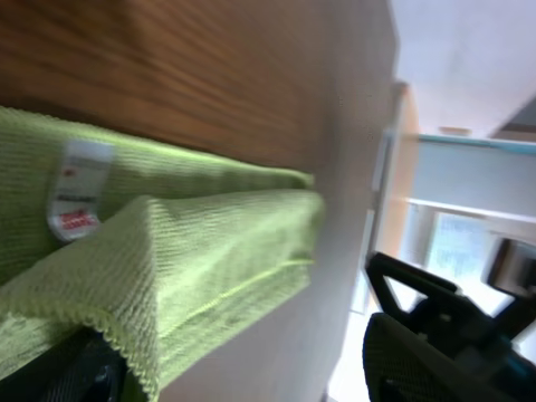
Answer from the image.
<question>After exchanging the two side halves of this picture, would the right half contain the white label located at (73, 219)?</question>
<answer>Yes</answer>
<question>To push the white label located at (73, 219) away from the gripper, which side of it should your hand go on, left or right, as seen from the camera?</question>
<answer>Right</answer>
